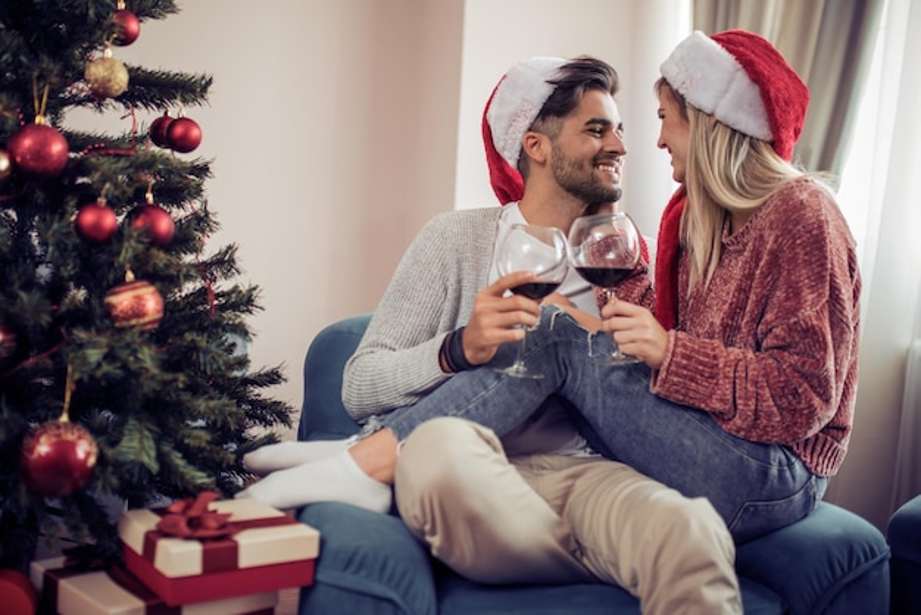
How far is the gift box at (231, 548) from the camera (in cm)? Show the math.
Edge pixels: (123, 560), (317, 532)
Real size ≈ 27.1 cm
Size in pixels = √((317 − 123)² + (560 − 532)²) = 196 px
Focal length ≈ 940 px
Distance = focal length × real size / size in pixels = 940 × 27.1 / 196 = 130.0 cm
